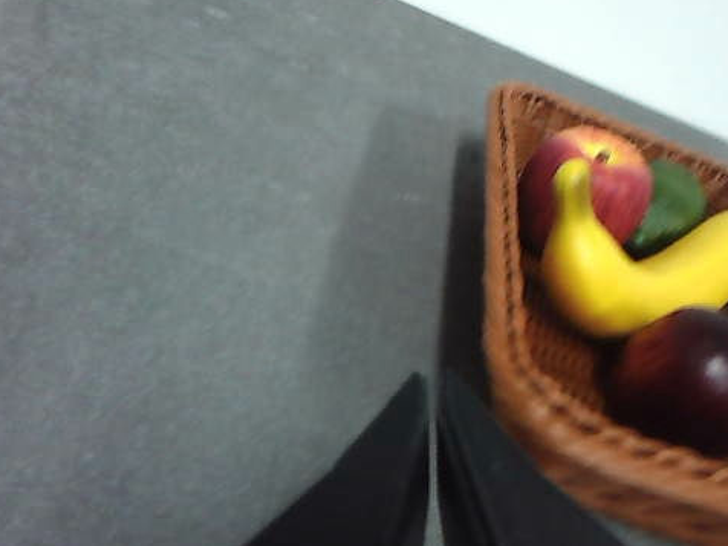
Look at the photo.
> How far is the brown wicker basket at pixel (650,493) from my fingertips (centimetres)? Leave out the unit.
15.7
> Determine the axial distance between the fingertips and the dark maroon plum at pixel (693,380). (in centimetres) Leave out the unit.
13.3
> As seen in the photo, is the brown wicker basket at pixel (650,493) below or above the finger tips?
Below
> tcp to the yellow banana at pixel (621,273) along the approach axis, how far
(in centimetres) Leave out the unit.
18.3
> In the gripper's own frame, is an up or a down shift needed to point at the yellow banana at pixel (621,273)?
down
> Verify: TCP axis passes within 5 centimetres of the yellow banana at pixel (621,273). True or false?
False
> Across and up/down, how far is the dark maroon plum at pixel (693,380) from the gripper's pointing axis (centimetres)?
right by 10.2; down by 8.4
